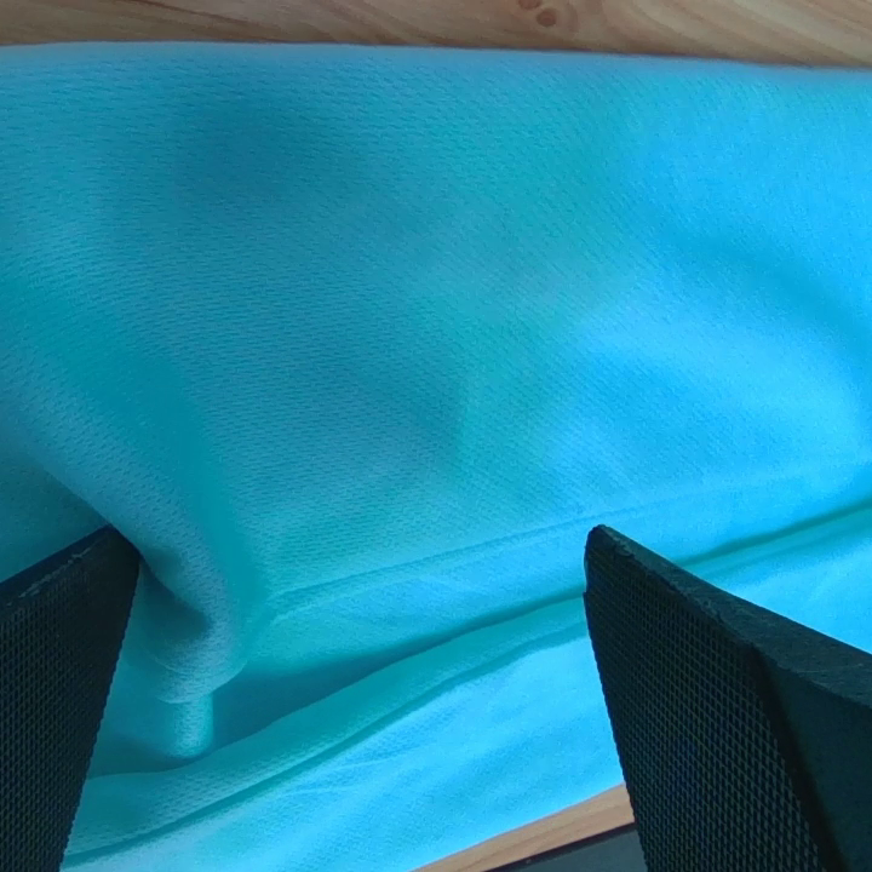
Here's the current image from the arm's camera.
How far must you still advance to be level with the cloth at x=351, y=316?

2.9 cm

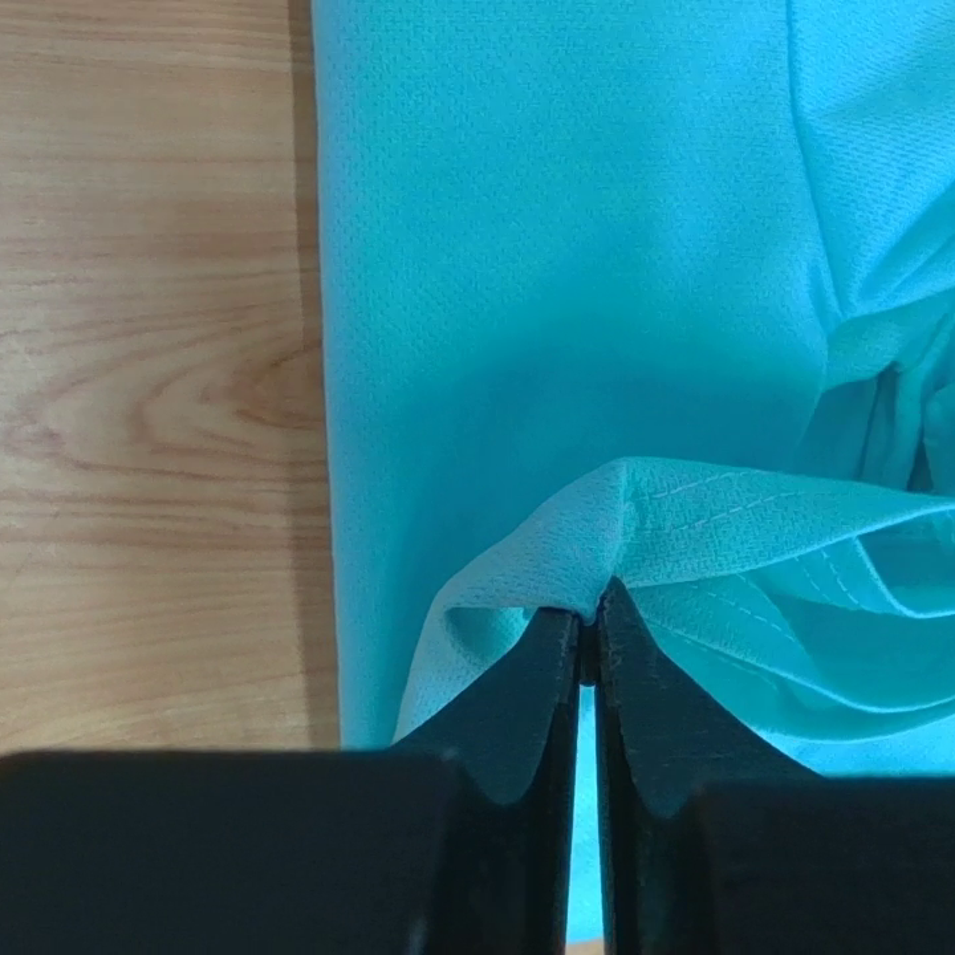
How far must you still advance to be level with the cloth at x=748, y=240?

7.2 cm

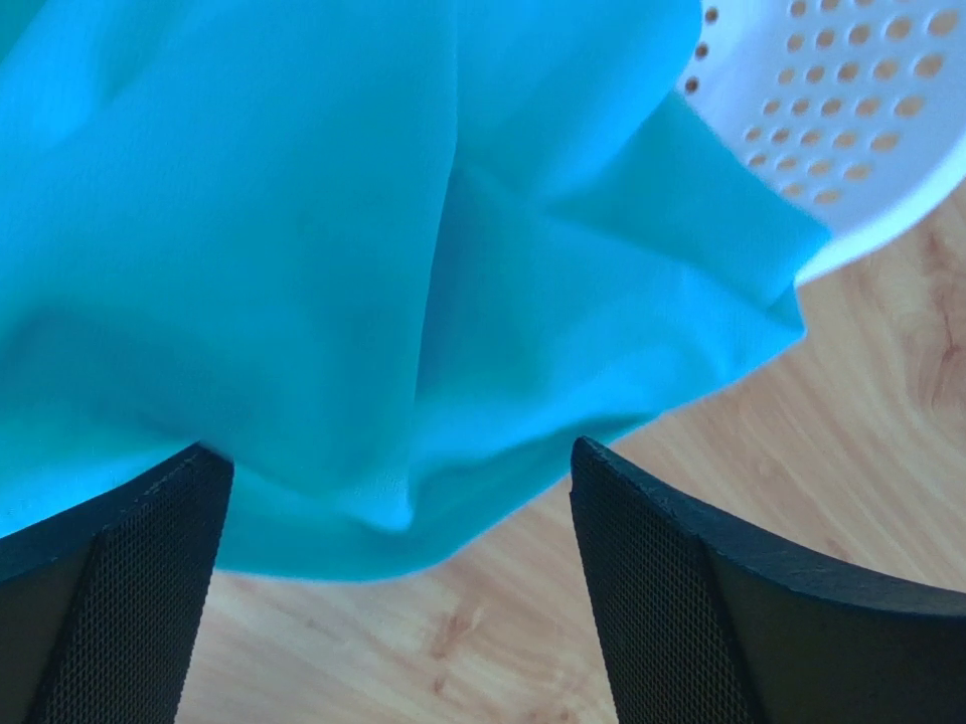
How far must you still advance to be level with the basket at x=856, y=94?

12.4 cm

